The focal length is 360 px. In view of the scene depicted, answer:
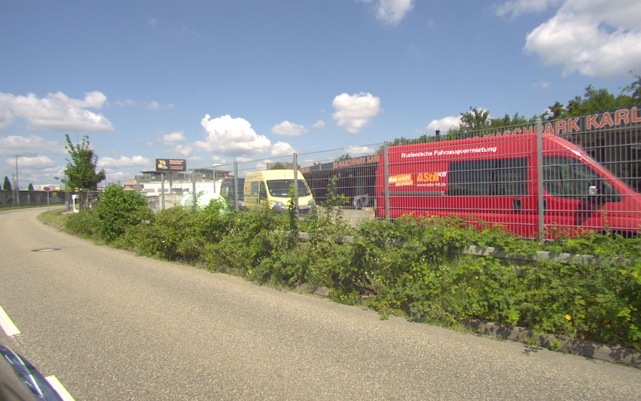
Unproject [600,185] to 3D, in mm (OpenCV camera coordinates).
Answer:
(4187, -218, 5465)

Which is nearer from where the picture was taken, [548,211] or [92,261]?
[548,211]

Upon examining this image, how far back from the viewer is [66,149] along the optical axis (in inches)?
1048

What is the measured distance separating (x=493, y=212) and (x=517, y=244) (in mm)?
2458

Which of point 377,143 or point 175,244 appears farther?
point 175,244

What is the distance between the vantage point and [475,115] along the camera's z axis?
6025 centimetres

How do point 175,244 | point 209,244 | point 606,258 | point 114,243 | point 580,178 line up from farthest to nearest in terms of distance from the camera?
point 114,243 > point 175,244 > point 209,244 > point 580,178 > point 606,258

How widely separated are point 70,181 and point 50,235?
1683 centimetres

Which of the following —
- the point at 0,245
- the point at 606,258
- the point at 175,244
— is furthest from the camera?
the point at 0,245

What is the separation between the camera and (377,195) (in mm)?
8248

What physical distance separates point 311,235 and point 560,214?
13.3 ft

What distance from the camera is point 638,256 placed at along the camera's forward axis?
3.53 m

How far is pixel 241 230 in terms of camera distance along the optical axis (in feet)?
23.5

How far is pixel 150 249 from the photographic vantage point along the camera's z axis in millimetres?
9470

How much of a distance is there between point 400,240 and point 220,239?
417 cm

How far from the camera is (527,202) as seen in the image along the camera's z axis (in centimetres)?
625

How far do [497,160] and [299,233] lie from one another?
12.5 feet

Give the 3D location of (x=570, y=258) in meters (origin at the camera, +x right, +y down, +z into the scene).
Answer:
(2.65, 0.60, 3.89)

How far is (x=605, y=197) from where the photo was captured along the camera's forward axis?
17.9ft

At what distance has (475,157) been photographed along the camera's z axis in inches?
271

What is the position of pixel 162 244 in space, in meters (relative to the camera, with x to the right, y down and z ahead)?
(-3.91, 1.06, 8.89)

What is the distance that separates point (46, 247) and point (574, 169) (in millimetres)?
14717

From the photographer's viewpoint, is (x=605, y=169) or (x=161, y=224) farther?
(x=161, y=224)
